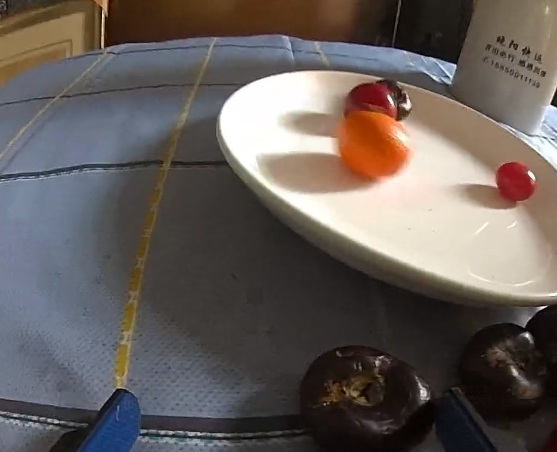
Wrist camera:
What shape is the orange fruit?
It is roughly round.
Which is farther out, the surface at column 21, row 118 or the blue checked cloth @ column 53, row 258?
surface at column 21, row 118
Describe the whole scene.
A table is covered with a blue-grey cloth with yellow and dark lines, and a white plate on it holds an orange fruit, red fruits and a dark one. Several dark, shiny round fruits lie in the foreground near the blue tips of the gripper. A white container with printed dark writing stands behind the plate at the right.
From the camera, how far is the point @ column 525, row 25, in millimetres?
317
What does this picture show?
It shows a white plate with a few small fruits on a cloth-covered table, with dark round fruits near the gripper in front.
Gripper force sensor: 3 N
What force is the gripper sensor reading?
The gripper force sensor reads 3 N.
